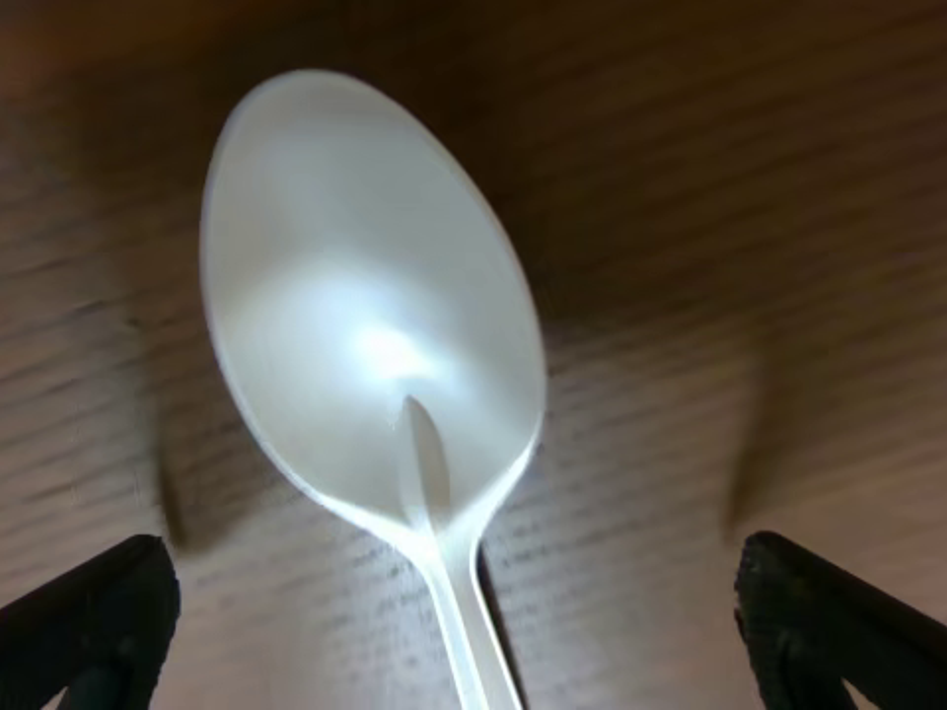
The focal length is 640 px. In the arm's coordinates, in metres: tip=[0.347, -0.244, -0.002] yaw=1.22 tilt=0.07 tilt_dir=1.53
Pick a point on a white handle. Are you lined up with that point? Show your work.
White handle: pixel (478, 661)
Spot straight below the gripper: (441, 576)
Offset right in the picture ≈ 0.007 m
Offset up in the picture ≈ -0.024 m
Picture right, in the arm's axes = (cos(yaw), sin(yaw)) = (cos(1.22), sin(1.22)) = (0.344, 0.939)
Picture up, in the arm's axes = (-sin(yaw), cos(yaw)) = (-0.939, 0.344)
Move = offset right × picture right + offset up × picture up = 0.007 × (0.344, 0.939) + (-0.024) × (-0.939, 0.344) = (0.025, -0.002) m
New position = tip + move = (0.347, -0.244) + (0.025, -0.002) = (0.372, -0.246) m
Length of the move = √(0.025² + (-0.002)²) = 0.025 m
Lined up (within 0.02 m)? 0.025 ≥ 0.02, so no
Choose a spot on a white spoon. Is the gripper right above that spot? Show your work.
White spoon: pixel (367, 304)
Spot straight below the gripper: (441, 576)
Offset right in the picture ≈ -0.009 m
Offset up in the picture ≈ 0.043 m
Picture right, in the arm's axes = (cos(yaw), sin(yaw)) = (cos(1.22), sin(1.22)) = (0.344, 0.939)
Picture up, in the arm's axes = (-sin(yaw), cos(yaw)) = (-0.939, 0.344)
Move = offset right × picture right + offset up × picture up = -0.009 × (0.344, 0.939) + 0.043 × (-0.939, 0.344) = (-0.043, 0.006) m
New position = tip + move = (0.347, -0.244) + (-0.043, 0.006) = (0.304, -0.238) m
Length of the move = √((-0.043)² + 0.006²) = 0.043 m
Lined up (within 0.02 m)? 0.043 ≥ 0.02, so no
